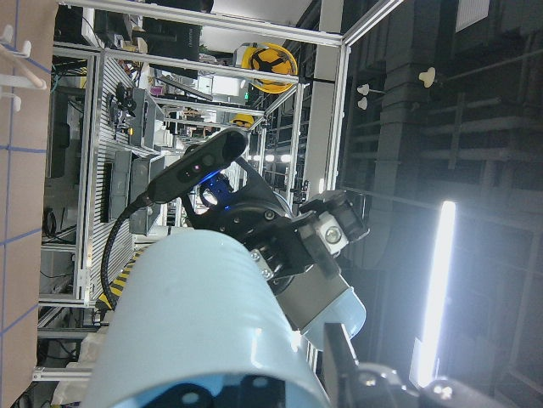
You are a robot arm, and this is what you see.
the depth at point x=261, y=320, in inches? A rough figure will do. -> 5 inches
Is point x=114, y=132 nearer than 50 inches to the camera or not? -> No
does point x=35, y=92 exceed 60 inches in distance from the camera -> No
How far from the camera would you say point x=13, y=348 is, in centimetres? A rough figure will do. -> 108 centimetres
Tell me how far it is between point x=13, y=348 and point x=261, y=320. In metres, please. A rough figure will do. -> 1.24 metres
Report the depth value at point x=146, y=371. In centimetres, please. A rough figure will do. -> 10 centimetres
